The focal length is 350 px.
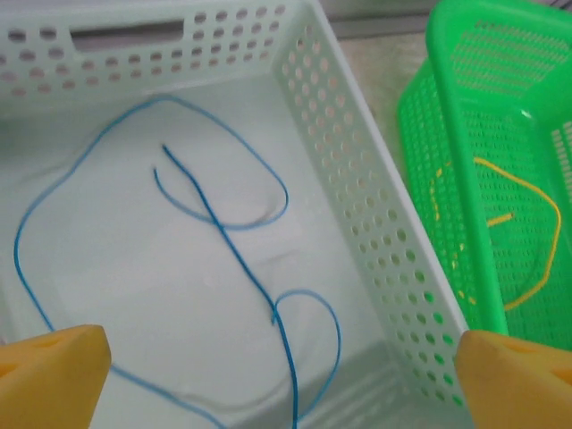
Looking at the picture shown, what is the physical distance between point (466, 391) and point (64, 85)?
0.266m

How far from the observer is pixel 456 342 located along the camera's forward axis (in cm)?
22.2

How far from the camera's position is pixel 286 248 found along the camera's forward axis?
0.277m

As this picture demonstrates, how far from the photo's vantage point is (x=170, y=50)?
239 mm

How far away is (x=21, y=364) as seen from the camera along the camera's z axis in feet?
0.229

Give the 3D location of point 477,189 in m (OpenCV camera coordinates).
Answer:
(0.127, -0.018, 0.224)

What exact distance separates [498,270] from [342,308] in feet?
0.571

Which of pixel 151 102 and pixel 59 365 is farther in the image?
pixel 151 102

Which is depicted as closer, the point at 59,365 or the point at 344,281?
the point at 59,365

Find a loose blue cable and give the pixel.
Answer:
[223,228]

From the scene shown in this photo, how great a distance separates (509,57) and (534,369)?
1.214 ft

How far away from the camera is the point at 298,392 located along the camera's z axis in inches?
9.95

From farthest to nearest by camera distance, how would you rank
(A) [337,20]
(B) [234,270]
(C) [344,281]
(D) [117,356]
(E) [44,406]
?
1. (A) [337,20]
2. (C) [344,281]
3. (B) [234,270]
4. (D) [117,356]
5. (E) [44,406]

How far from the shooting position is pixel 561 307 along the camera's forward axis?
1.150ft

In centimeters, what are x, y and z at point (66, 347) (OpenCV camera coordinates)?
(-4.8, 2.9, 7.8)

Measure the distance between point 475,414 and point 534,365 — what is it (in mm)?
26

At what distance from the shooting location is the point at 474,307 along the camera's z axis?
0.217 m

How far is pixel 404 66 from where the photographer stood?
372 millimetres
